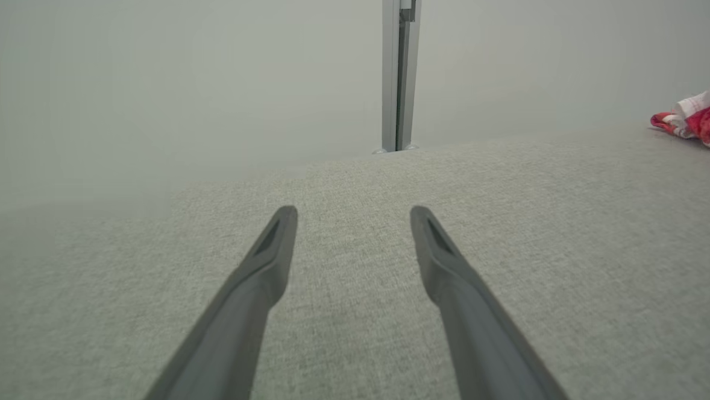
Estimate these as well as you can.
range the vertical metal post seen at (399, 70) to the spot at (115, 95):
47 cm
the vertical metal post seen at (399, 70) distance from viewpoint:
54 cm
line length the spot at (399, 29) to the spot at (572, 269):
48 cm
3D distance between the spot at (111, 139) and the spot at (683, 348):
67 cm
estimated depth of the spot at (572, 269):
14 cm
depth of the spot at (683, 348):
11 cm
closer to viewer the spot at (231, 134) vs the spot at (542, 214):
The spot at (542, 214)
the spot at (399, 29) observed depth:
50 cm
